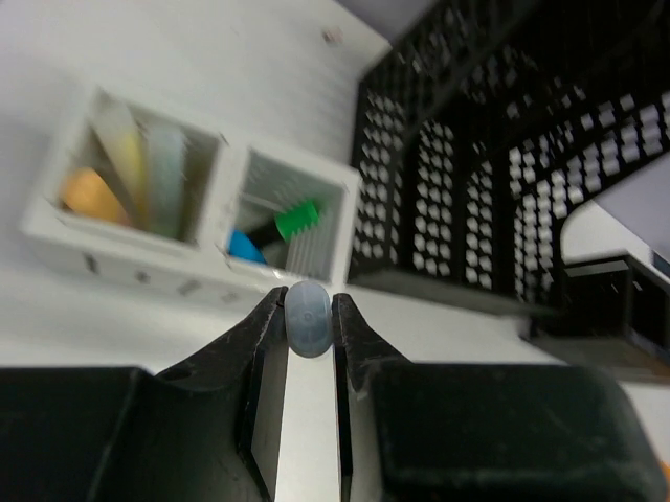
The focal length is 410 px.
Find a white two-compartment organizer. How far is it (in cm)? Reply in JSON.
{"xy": [173, 266], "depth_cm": 23.6}
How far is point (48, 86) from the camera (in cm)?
34.2
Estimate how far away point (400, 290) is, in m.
0.434
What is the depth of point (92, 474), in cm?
3.3
